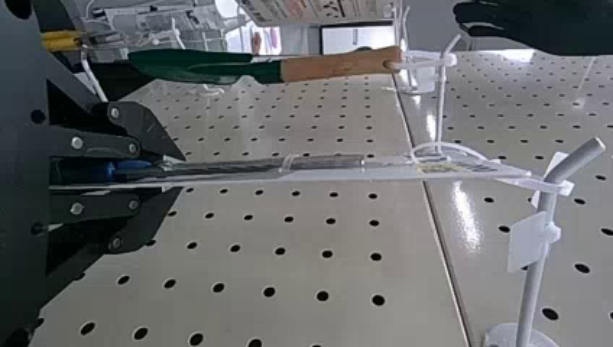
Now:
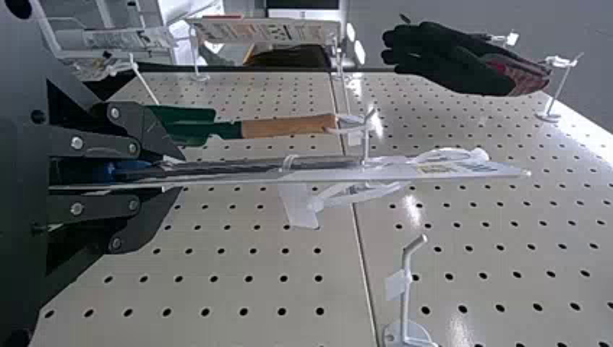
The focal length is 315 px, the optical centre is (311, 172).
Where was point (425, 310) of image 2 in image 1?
[549, 313]
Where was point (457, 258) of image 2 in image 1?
[590, 244]
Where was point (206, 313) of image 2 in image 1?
[220, 289]
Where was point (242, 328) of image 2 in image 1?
[265, 314]
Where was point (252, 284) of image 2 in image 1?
[284, 258]
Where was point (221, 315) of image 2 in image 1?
[239, 294]
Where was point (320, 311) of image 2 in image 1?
[378, 300]
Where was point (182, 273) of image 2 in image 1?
[198, 240]
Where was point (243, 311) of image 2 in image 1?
[269, 292]
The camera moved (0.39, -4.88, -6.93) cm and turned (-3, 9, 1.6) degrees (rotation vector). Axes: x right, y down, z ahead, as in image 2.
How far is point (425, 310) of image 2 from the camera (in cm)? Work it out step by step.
In image 1: (549, 313)
Lens distortion: small
Without the rotation = (549, 313) rotated by (3, -9, -1.6) degrees = (478, 276)
Shift in x = 478 - 425 = 53 px
Pixels from centre = 478 - 311 = 167 px
Depth = (focal length * move right - pixels from centre * move ahead) / shift = (315 * 0.39 - 167 * (-6.93)) / 53 = (122.85 - (-1157.31)) / 53 = 1280.16 / 53 = 24.2 cm
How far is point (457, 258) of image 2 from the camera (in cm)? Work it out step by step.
In image 1: (590, 244)
Lens distortion: small
Without the rotation = (590, 244) rotated by (3, -9, -1.6) degrees = (511, 214)
Shift in x = 511 - 457 = 54 px
Pixels from centre = 511 - 311 = 200 px
Depth = (focal length * move right - pixels from centre * move ahead) / shift = (315 * 0.39 - 200 * (-6.93)) / 54 = (122.85 - (-1386)) / 54 = 1508.85 / 54 = 27.9 cm
